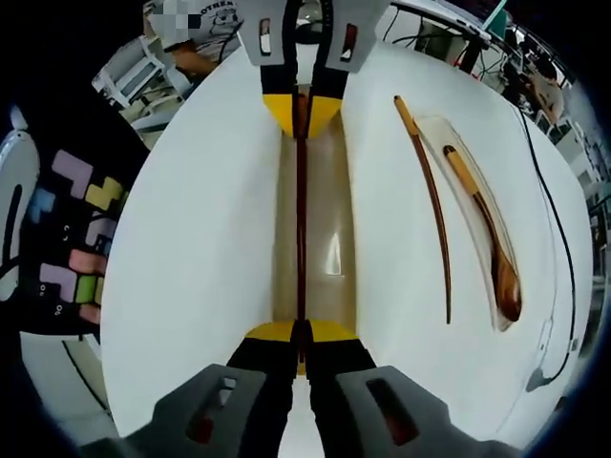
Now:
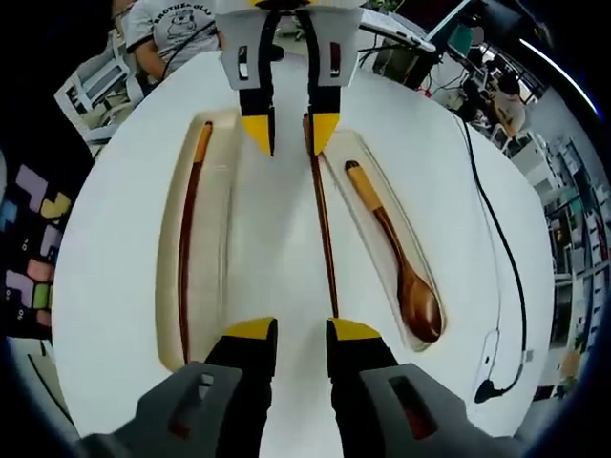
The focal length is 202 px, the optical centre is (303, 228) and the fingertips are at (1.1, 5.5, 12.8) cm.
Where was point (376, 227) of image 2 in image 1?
[475, 211]
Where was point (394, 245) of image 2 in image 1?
[491, 229]
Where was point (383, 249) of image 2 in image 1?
[481, 233]
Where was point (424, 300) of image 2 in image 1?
[512, 281]
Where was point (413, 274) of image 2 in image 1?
[504, 257]
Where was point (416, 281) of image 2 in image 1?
[506, 264]
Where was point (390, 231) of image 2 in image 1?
[488, 215]
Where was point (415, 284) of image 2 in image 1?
[506, 267]
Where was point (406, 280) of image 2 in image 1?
[500, 261]
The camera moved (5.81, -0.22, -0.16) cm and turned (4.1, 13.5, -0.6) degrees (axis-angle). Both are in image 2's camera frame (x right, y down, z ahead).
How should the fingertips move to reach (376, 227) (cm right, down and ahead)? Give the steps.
Match in image 1: (475, 211)
Lens distortion: too large to triangulate
Estimated depth: about 17.0 cm
Right of the camera: about 6.5 cm
Down from the camera: about -0.1 cm
From the fingertips = (right, down, depth) - fingertips = (6.5, -0.1, 17.0) - (1.1, 5.5, 12.8) = (5.4, -5.6, 4.2) cm
Between the fingers? no
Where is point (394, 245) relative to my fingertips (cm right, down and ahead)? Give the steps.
Match in image 1: (491, 229)
Lens distortion: too large to triangulate
Estimated depth: about 15.9 cm
Right of the camera: about 7.8 cm
Down from the camera: about 1.5 cm
From the fingertips = (right, down, depth) - fingertips = (7.8, 1.5, 15.9) - (1.1, 5.5, 12.8) = (6.7, -4.0, 3.1) cm
Between the fingers? no
